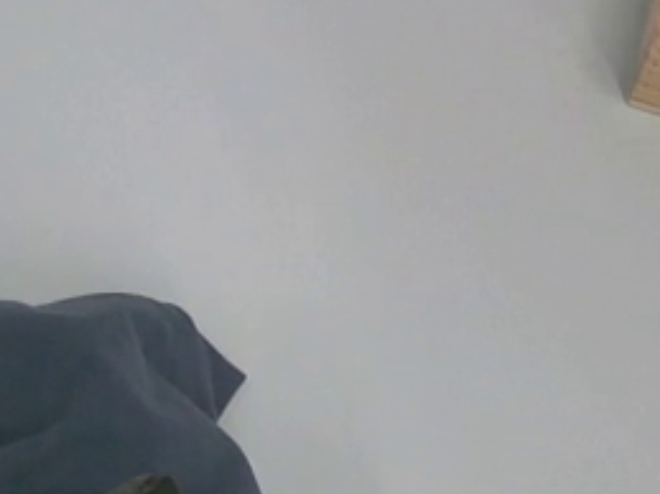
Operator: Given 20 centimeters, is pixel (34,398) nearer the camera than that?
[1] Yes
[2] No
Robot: 2
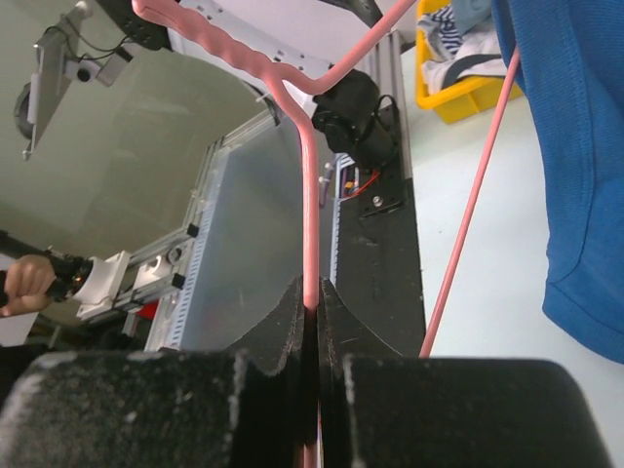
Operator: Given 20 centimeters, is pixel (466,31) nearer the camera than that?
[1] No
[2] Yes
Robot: 1
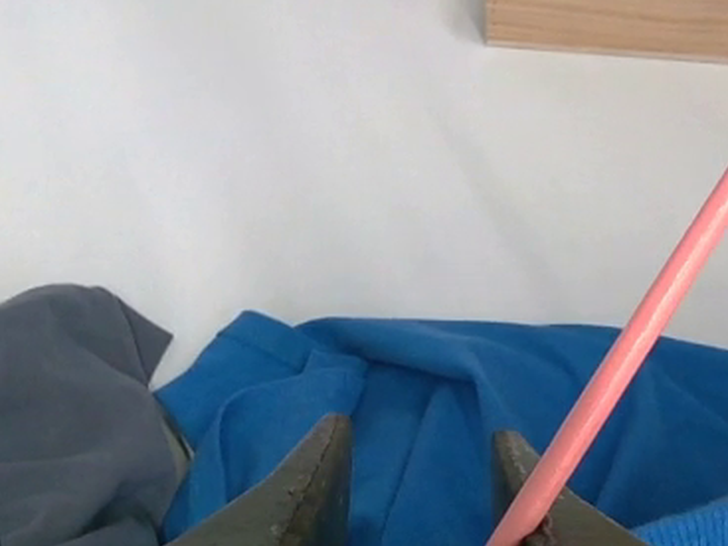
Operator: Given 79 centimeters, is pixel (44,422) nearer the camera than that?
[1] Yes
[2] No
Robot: 1
